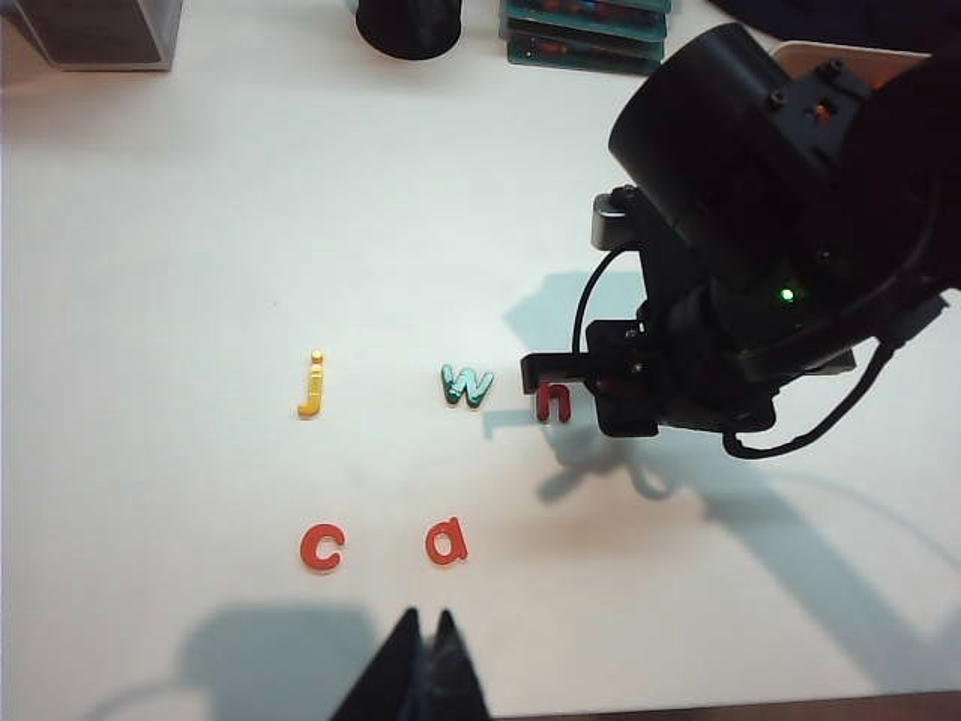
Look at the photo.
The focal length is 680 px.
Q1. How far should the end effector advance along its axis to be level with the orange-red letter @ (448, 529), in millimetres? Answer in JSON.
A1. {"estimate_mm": 224}

